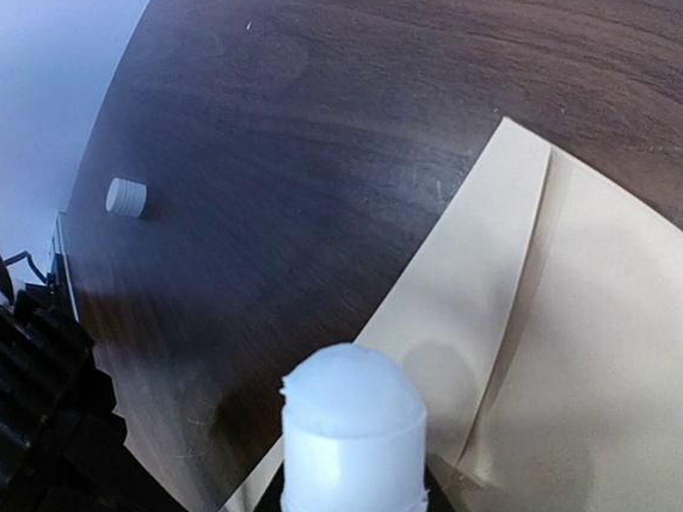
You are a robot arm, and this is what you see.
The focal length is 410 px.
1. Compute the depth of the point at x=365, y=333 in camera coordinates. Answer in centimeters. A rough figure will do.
approx. 11 cm
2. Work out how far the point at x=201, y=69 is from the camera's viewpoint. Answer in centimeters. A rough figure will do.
approx. 23 cm
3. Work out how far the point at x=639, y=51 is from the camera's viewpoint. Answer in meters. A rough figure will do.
approx. 0.07 m
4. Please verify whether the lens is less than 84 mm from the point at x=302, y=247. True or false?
false
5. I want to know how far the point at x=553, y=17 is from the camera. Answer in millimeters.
approx. 87 mm
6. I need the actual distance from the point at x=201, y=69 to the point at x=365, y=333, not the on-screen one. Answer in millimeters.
approx. 205 mm
